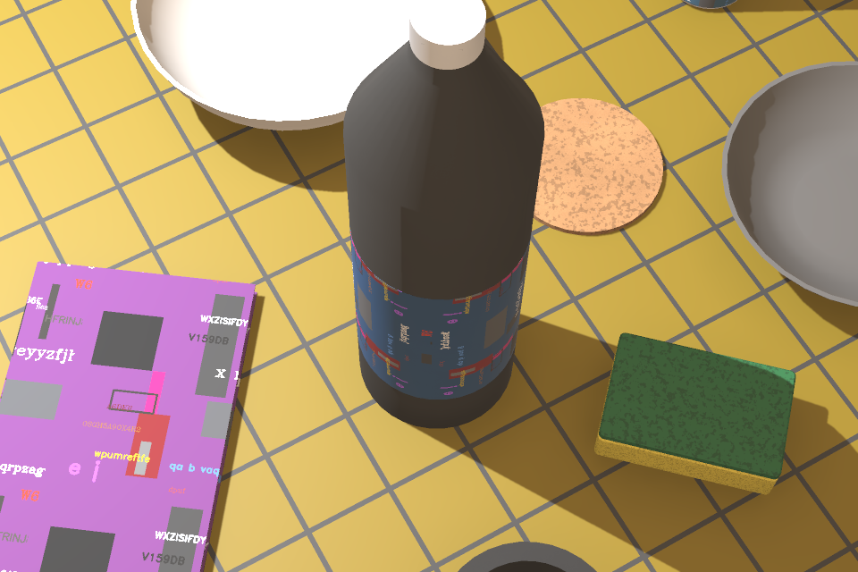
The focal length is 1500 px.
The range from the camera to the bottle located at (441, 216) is 63.5 centimetres.
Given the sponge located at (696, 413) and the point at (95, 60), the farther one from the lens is the point at (95, 60).
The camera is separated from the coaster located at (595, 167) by 91.7 centimetres.
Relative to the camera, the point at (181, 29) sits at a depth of 94.0 centimetres.
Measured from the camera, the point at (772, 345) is 86.5 centimetres away.
